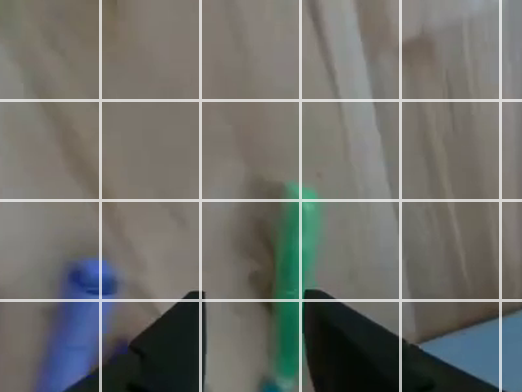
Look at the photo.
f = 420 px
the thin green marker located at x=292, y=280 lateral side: right
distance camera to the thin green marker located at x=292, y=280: 0.151 m
